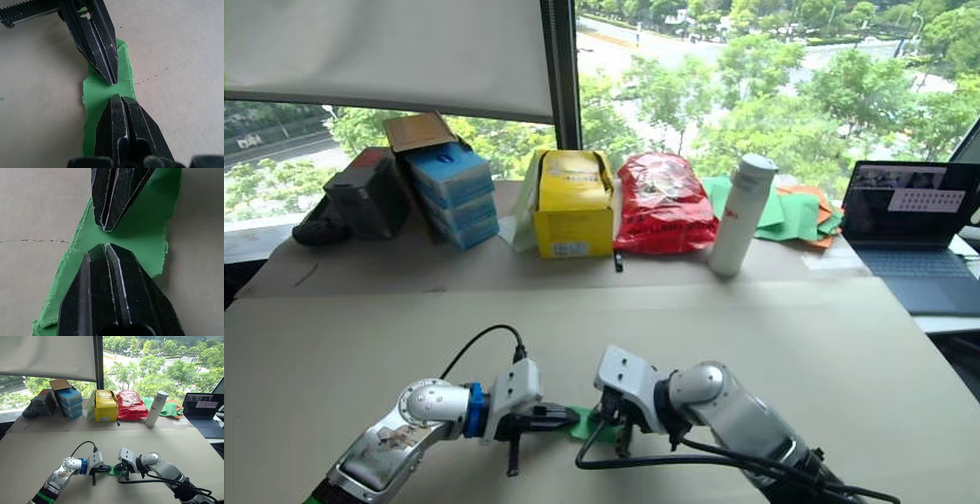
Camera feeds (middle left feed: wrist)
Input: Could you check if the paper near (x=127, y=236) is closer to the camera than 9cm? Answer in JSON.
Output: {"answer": false}
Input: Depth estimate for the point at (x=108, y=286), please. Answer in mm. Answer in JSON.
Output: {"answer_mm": 68}
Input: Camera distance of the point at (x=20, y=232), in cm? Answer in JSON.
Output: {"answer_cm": 11.3}
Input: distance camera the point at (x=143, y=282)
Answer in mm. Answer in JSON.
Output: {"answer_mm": 71}
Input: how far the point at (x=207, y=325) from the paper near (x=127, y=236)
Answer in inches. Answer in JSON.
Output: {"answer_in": 1.9}
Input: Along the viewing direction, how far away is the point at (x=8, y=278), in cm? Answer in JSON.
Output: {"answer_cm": 10.1}
